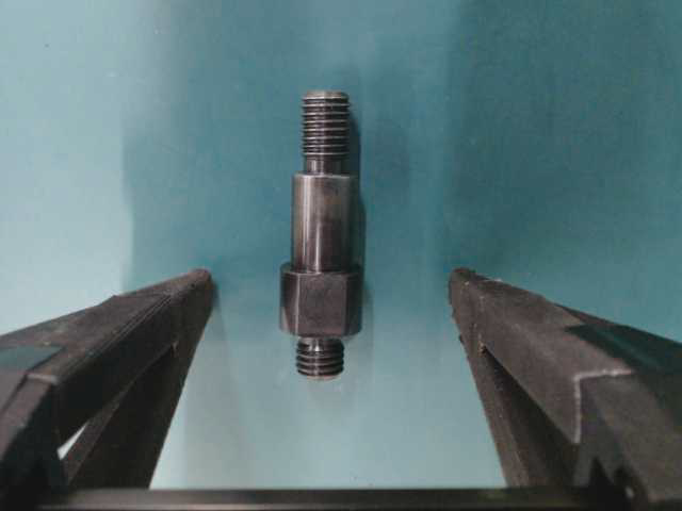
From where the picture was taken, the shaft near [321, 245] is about 6 in away.
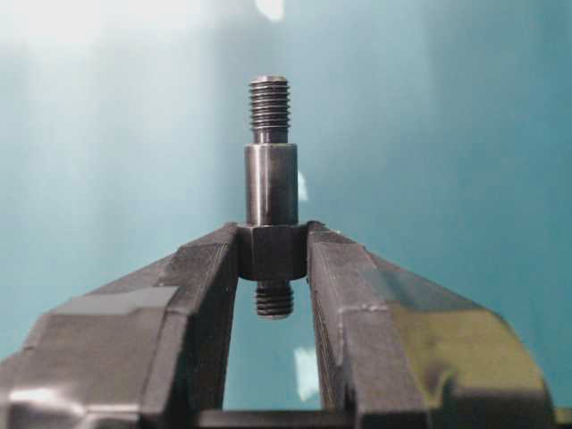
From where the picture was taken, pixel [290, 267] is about 6 in away.
